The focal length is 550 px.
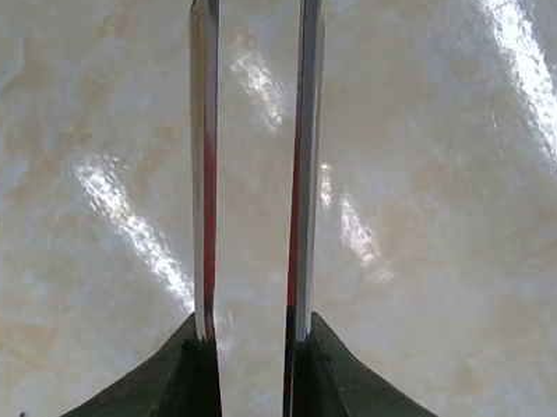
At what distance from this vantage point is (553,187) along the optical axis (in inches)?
7.86

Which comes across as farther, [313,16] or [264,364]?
[264,364]

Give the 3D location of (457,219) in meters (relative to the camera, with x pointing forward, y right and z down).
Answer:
(0.210, 0.068, 0.004)

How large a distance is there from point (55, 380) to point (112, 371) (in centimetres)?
3.4

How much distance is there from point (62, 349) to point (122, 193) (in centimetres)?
9.7

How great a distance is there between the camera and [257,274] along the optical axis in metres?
0.23

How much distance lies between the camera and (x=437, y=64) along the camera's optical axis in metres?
0.19

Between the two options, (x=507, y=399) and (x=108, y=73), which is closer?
(x=108, y=73)

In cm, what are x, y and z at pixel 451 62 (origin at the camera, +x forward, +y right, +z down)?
(18.7, 5.8, -4.9)

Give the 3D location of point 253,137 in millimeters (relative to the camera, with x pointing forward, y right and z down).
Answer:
(207, -9, -26)

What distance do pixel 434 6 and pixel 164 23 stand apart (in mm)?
91

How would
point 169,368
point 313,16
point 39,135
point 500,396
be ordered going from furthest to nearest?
1. point 500,396
2. point 39,135
3. point 313,16
4. point 169,368

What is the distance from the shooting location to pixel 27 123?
0.22 m

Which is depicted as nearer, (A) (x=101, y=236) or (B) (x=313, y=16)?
(B) (x=313, y=16)

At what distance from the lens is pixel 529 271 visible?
0.21 metres

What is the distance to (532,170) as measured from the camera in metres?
0.20

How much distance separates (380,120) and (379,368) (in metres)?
0.11

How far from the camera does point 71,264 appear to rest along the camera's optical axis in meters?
0.24

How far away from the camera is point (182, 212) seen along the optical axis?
0.737 ft

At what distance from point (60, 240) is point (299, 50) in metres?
0.13

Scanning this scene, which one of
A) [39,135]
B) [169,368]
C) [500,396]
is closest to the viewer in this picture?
[169,368]

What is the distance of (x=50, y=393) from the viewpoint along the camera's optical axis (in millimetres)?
280

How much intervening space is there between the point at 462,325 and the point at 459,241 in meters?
0.04
